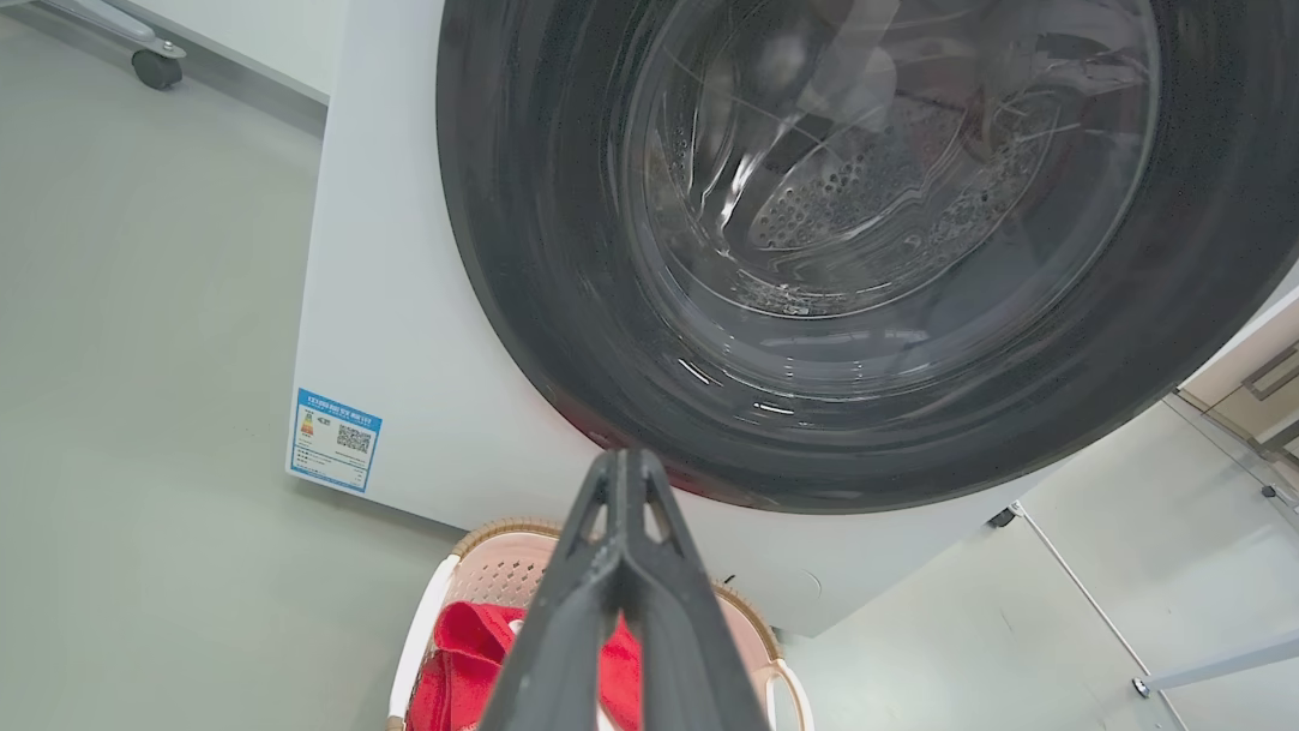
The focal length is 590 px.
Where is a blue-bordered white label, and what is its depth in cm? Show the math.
Position in the image: (335, 427)
Opposite edges: (294, 428), (373, 456)
Size in pixels = sqrt((373 - 294)^2 + (456 - 428)^2) = 84 px
True size ≈ 7.1 cm
Distance from the camera = focal length * true size / size in pixels = 590 * 7.1 / 84 = 49.9 cm
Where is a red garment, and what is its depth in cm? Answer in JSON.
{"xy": [474, 635], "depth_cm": 44.9}
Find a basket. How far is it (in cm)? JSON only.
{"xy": [489, 569], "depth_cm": 48.8}
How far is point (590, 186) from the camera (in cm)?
33.9
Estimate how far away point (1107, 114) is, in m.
0.305
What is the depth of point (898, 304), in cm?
42.0
